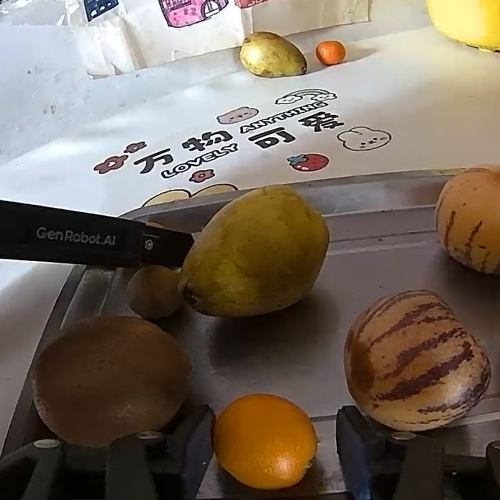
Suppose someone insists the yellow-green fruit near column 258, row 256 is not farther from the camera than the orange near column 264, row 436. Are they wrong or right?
Wrong.
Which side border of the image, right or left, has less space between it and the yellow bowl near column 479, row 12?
Right.
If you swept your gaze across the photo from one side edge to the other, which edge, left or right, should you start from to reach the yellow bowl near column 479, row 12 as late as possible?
Left.
